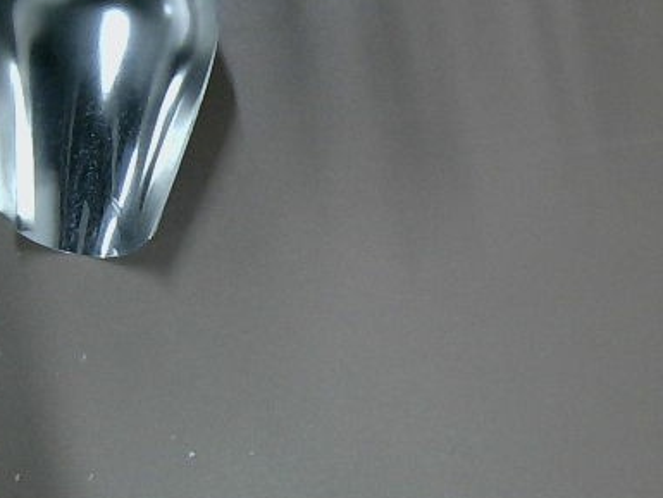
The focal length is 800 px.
Q1. Report the depth value at point 124,421. Measure in inches. Format: JSON
A1. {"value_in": 14.3}

Q2. In this picture, how far from the camera is point 505,266? Measure in inches. Format: JSON
A2. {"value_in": 15.3}

Q3. depth of point 569,78
Measure in inches. Format: JSON
A3. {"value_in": 15.7}

Q4. the depth at point 467,228? Measure in inches. Format: JSON
A4. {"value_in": 15.3}

Q5. What depth does the camera see point 469,62 at? Measure in inches. Format: JSON
A5. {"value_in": 15.5}

Q6. What's the straight distance from point 469,62 over to point 300,249? Measure in inches. Format: JSON
A6. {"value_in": 4.9}

